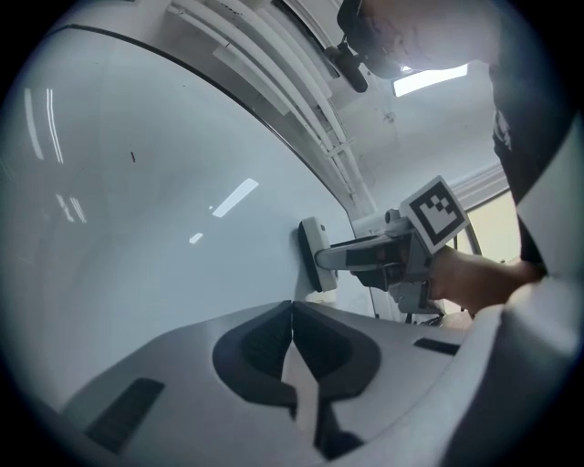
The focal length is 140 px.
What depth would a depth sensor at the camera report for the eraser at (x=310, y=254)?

Roughly 19.9 centimeters.

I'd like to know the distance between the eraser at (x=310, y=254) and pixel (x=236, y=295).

Roughly 12.0 centimeters.

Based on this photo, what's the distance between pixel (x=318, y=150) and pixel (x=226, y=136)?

Roughly 229.8 centimeters.

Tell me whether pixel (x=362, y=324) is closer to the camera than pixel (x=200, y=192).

Yes.

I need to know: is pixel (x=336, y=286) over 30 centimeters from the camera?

No.

